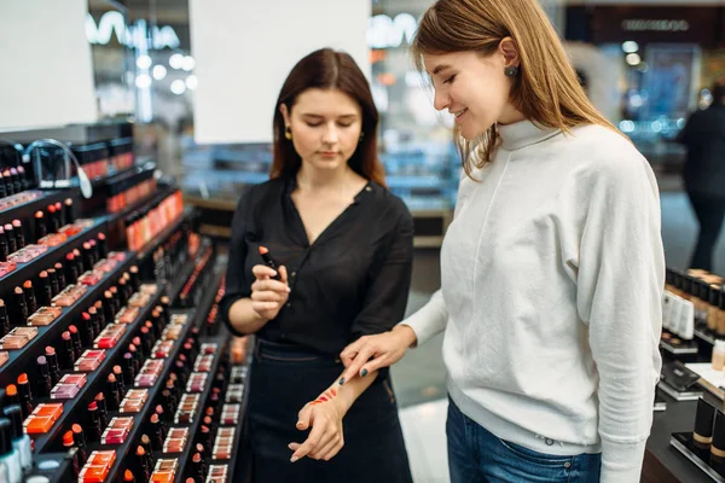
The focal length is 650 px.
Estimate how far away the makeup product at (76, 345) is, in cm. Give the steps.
Endpoints: (71, 324), (78, 357)
Actual size: about 7.9 cm
Apparent size = sqrt((78 - 71)^2 + (357 - 324)^2) = 34 px
Depth = focal length * actual size / apparent size = 650 * 7.9 / 34 = 151.0 cm
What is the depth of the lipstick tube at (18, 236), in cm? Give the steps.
Endpoints: (16, 219), (21, 248)
Actual size: about 6.9 cm
Apparent size = sqrt((21 - 16)^2 + (248 - 219)^2) = 29 px
Depth = focal length * actual size / apparent size = 650 * 6.9 / 29 = 154.7 cm
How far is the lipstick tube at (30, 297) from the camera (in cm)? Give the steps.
Endpoints: (26, 279), (32, 313)
Actual size: about 7.6 cm
Apparent size = sqrt((32 - 26)^2 + (313 - 279)^2) = 35 px
Depth = focal length * actual size / apparent size = 650 * 7.6 / 35 = 141.1 cm
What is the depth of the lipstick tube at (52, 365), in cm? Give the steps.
Endpoints: (47, 345), (56, 383)
Actual size: about 8.0 cm
Apparent size = sqrt((56 - 47)^2 + (383 - 345)^2) = 39 px
Depth = focal length * actual size / apparent size = 650 * 8.0 / 39 = 133.3 cm
